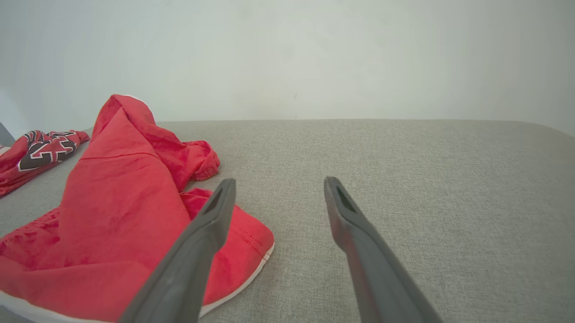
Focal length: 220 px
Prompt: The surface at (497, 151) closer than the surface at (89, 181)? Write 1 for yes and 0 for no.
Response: 0

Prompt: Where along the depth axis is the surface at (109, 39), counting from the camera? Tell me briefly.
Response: Roughly 0.568 meters.

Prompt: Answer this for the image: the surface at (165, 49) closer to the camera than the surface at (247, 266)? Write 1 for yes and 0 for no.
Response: 0

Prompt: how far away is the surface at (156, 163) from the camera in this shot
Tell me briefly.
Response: Estimated at 0.232 meters.

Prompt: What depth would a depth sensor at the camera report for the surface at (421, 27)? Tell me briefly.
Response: Looks like 0.433 meters.

